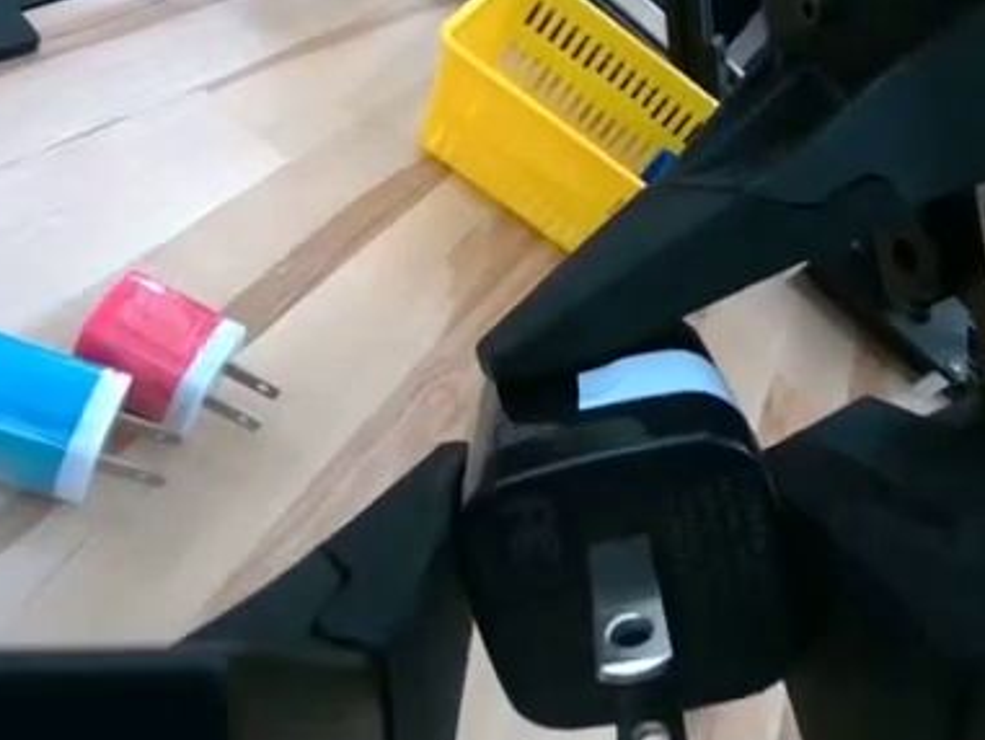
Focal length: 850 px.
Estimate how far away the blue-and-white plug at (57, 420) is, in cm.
20.0
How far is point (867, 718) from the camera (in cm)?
7.4
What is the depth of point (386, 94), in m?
0.377
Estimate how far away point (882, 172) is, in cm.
9.9
